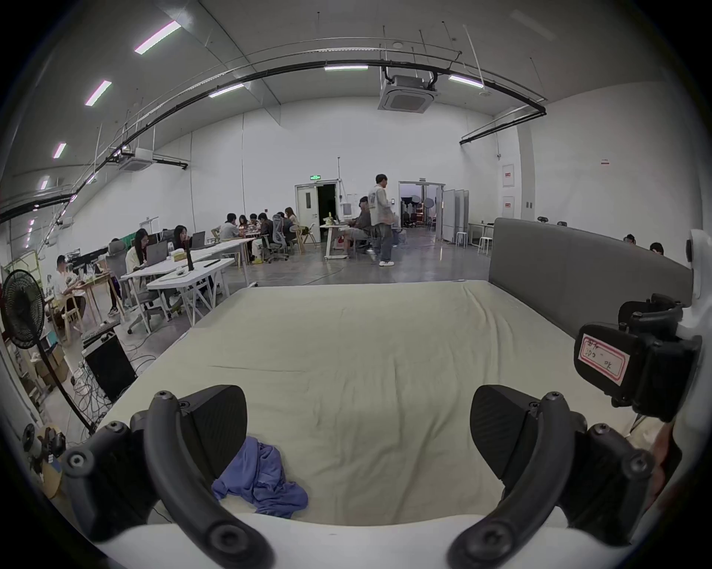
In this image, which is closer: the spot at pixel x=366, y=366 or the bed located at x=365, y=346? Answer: The spot at pixel x=366, y=366
